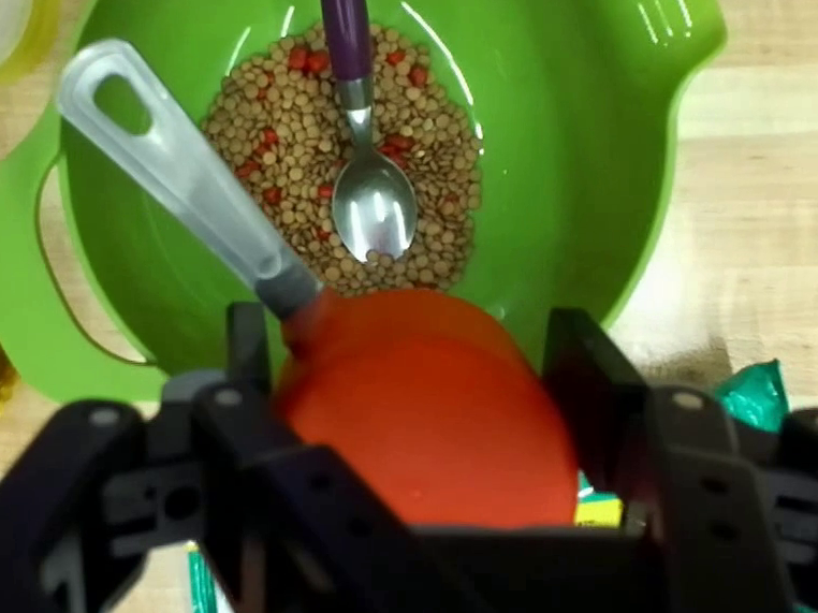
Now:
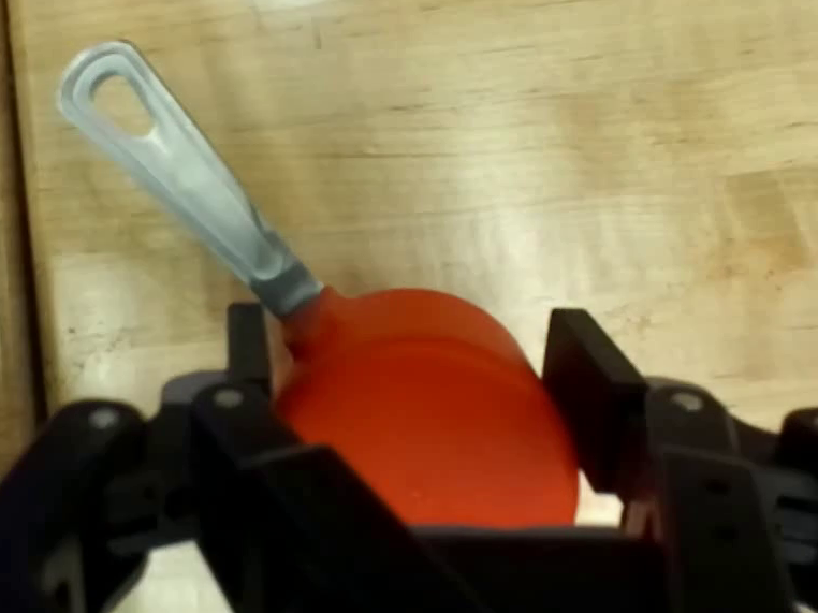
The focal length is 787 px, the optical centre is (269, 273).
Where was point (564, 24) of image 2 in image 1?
out of view
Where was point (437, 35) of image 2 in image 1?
out of view
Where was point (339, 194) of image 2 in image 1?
out of view
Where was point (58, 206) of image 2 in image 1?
out of view
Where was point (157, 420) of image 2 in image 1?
on the gripper
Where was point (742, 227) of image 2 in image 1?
out of view
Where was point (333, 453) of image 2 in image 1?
on the gripper
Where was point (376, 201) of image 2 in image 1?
out of view
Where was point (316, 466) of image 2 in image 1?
on the gripper
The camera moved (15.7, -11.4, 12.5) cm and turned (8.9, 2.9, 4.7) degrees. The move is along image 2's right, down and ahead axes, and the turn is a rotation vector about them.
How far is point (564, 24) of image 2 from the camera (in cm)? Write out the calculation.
Same point in image 1: out of view, so can't triangulate
Depth: about 20.8 cm
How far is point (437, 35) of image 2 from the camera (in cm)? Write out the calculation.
Same point in image 1: out of view, so can't triangulate
Depth: about 21.0 cm
